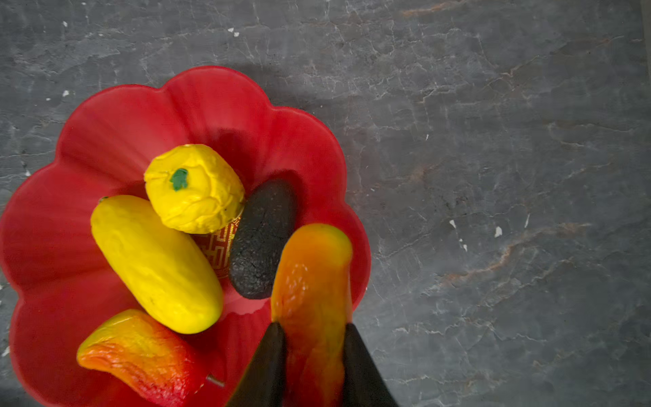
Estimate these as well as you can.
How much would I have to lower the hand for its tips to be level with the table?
4.8 in

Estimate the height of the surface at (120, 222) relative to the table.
2.1 in

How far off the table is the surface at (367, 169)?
0.0 in

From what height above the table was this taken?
8.7 in

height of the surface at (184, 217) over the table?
2.4 in

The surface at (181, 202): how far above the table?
2.5 in

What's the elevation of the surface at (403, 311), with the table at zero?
0.0 in

